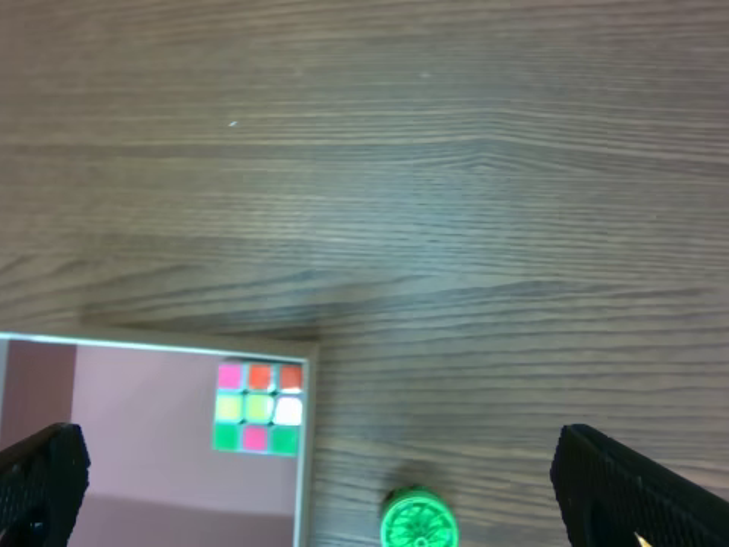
**Question:** Loading items starting from the right side of the image, is the green disc loaded after or before the multicoloured puzzle cube seen at x=260, y=386?
**Answer:** before

**Question:** In the camera's view, which way would the green disc need to slide to line up with the multicoloured puzzle cube seen at x=260, y=386: right or left?
**Answer:** left

